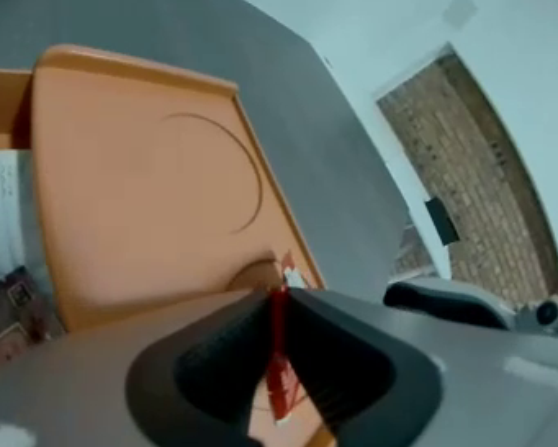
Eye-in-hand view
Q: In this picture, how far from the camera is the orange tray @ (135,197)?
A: 101 mm
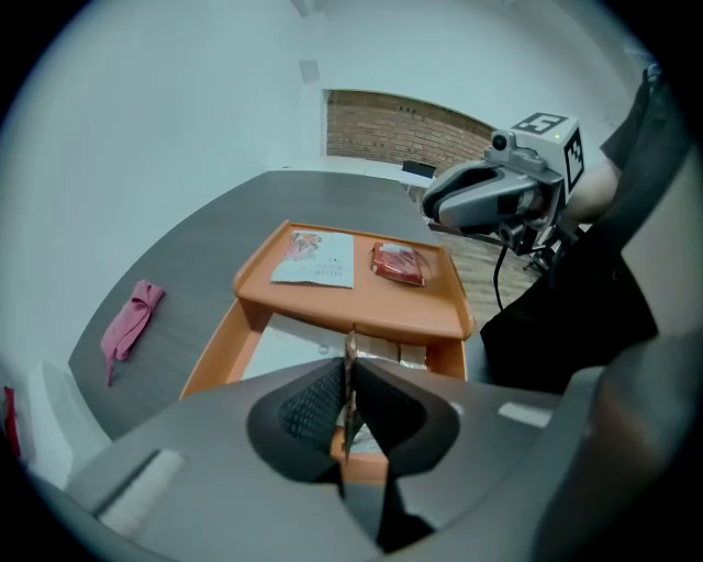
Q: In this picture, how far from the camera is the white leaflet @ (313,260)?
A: 178 mm
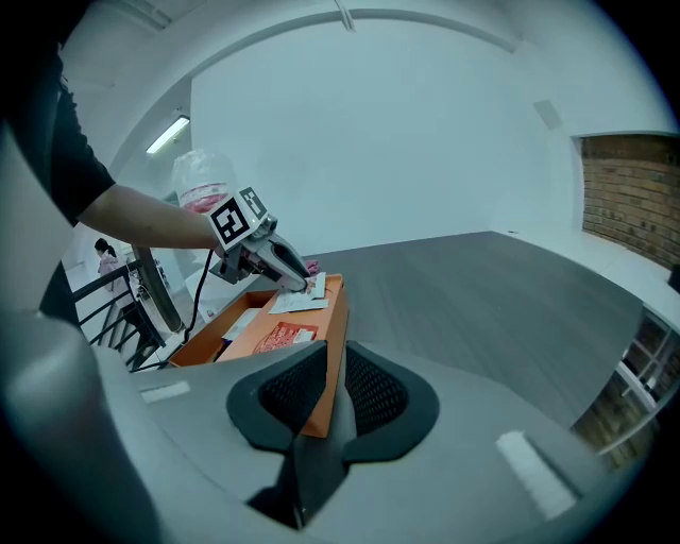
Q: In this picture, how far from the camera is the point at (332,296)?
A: 245 mm
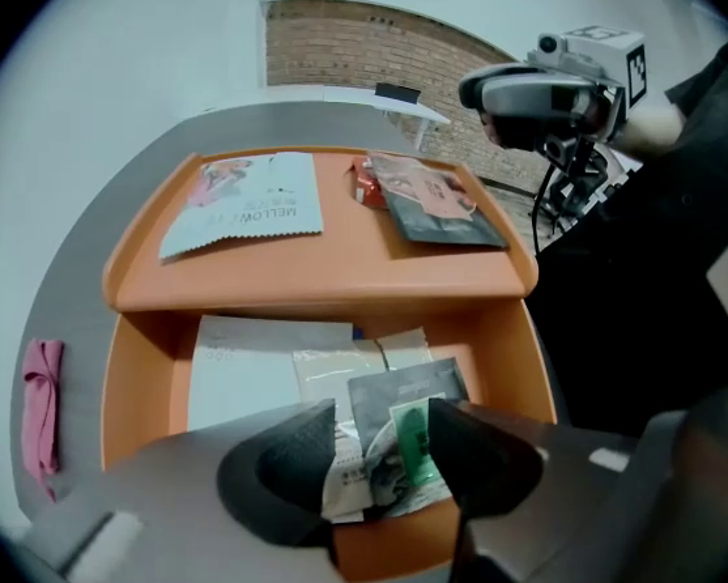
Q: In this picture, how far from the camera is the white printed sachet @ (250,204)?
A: 95 mm
